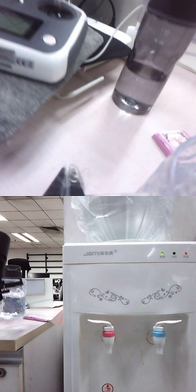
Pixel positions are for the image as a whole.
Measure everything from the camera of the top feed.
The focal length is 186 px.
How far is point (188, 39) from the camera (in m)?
0.24
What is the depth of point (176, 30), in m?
0.23
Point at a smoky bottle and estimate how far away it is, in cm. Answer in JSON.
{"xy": [151, 60], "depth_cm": 25.7}
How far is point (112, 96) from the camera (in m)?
0.33
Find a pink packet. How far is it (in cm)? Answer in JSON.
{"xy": [171, 140], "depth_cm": 26.4}
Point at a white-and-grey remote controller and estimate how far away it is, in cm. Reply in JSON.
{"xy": [11, 32], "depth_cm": 18.7}
